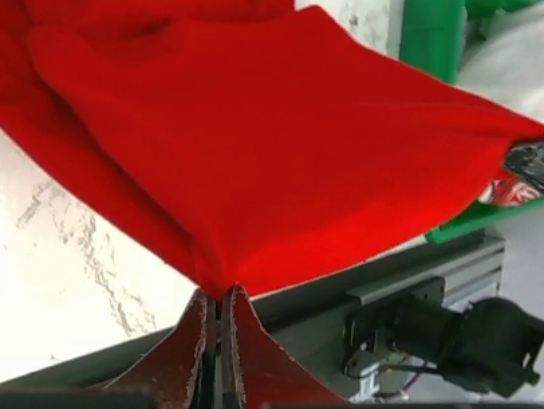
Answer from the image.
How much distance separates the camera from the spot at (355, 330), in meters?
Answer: 0.537 m
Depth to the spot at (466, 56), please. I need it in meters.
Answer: 0.568 m
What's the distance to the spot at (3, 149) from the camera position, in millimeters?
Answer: 267 mm
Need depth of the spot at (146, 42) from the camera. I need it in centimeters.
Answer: 27.5 cm
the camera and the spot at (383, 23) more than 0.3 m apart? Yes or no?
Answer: Yes
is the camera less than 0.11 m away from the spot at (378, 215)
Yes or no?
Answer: No
